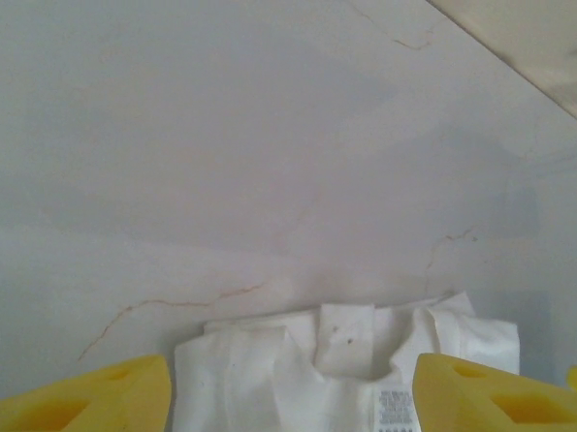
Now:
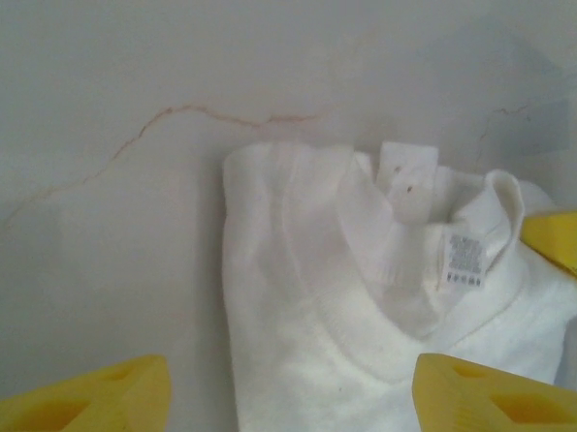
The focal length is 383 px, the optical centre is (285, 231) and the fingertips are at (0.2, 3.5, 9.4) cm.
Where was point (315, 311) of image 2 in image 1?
out of view
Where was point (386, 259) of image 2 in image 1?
[325, 414]
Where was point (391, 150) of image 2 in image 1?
[329, 312]
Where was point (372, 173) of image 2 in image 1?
[314, 331]
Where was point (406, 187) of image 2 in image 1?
[346, 340]
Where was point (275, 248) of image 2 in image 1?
[218, 424]
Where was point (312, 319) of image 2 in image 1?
out of view
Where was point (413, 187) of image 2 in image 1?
[353, 339]
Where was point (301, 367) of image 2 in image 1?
out of view
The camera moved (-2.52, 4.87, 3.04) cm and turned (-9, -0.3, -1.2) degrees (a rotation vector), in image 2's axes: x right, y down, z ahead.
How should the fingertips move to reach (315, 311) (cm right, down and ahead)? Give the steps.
Match in image 1: out of view, so can't triangulate
Depth by eye ≈ 13.8 cm
Right of the camera = (x − centre x) × depth ÷ focal length = (315 − 285) × 13.8 ÷ 383 = 1.1 cm
Down from the camera = (y − centre y) × depth ÷ focal length = (311 − 231) × 13.8 ÷ 383 = 2.9 cm
Offset = (right, down, depth) − fingertips = (1.1, 2.9, 13.8) − (0.2, 3.5, 9.4) = (0.9, -0.6, 4.4) cm
Between the fingers? no
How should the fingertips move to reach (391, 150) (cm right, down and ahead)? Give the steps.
Match in image 1: (329, 312)
Lens distortion: small
Without the rotation = (329, 312) rotated by (9, 0.3, 1.2) degrees = (329, 252)
Shift in y = 252 − 150 = 102 px
Pixels from centre = 252 − 231 = 21 px
Depth = (focal length × move down − pixels from centre × move ahead) ÷ shift = (383 × 4.87 − 21 × 3.04) ÷ 102 = (1865.21 − 63.84) ÷ 102 = 1801.37 ÷ 102 = 17.7 cm
Right of the camera = (x − centre x) × depth ÷ focal length = (391 − 285) × 17.7 ÷ 383 = 4.9 cm
Down from the camera = (y − centre y) × depth ÷ focal length = (150 − 231) × 17.7 ÷ 383 = -3.7 cm
Offset = (right, down, depth) − fingertips = (4.9, -3.7, 17.7) − (0.2, 3.5, 9.4) = (4.7, -7.2, 8.3) cm
Between the fingers? no
